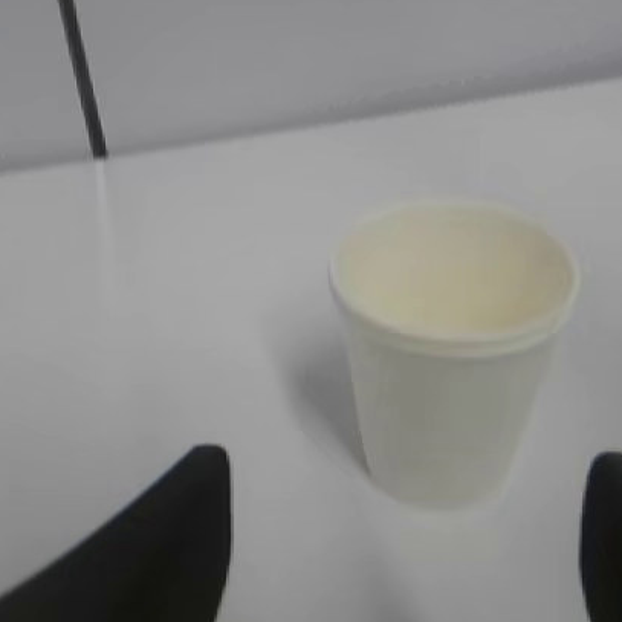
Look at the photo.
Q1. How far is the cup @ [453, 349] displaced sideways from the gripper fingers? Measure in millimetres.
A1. right 10 millimetres

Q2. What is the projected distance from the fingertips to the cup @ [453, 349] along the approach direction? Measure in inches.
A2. approximately 2.7 inches

